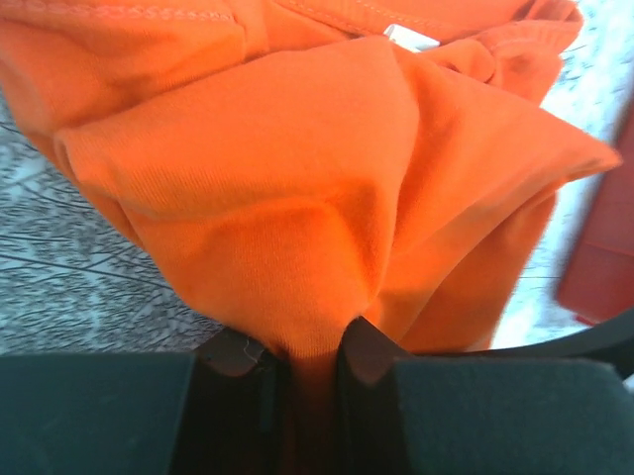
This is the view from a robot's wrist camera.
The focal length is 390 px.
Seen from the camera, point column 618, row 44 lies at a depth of 10.6 in.
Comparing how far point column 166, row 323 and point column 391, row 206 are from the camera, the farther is point column 166, row 323.
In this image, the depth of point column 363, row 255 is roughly 4.1 in.
